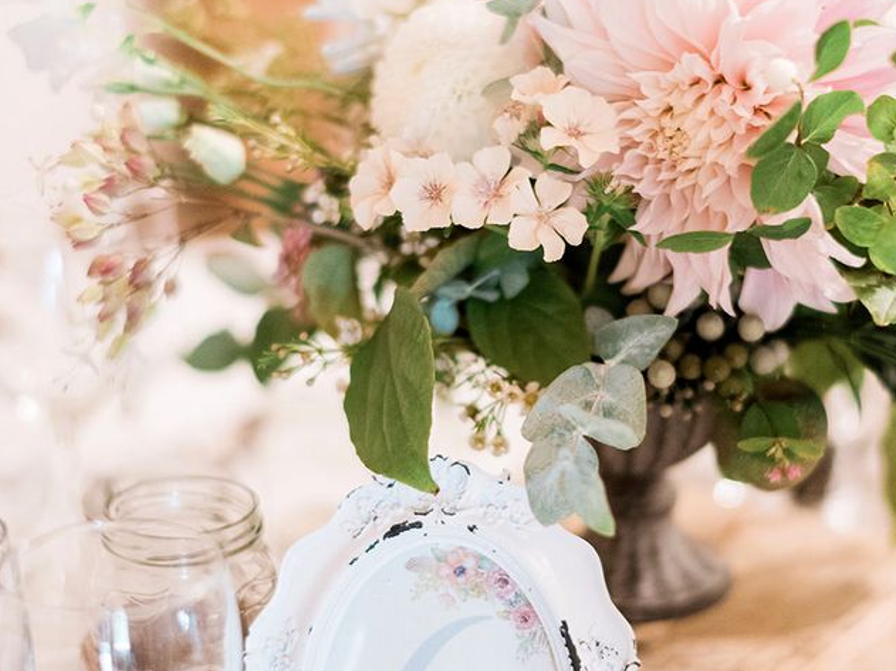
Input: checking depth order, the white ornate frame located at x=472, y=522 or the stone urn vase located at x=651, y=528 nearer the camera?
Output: the white ornate frame
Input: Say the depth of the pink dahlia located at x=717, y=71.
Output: 0.779 m
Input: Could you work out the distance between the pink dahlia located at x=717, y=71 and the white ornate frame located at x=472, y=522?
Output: 0.226 m
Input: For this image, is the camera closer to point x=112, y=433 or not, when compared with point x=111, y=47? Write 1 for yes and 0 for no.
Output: 0
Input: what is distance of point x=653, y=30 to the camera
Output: 0.790 m
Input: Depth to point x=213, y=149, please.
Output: 0.871 m
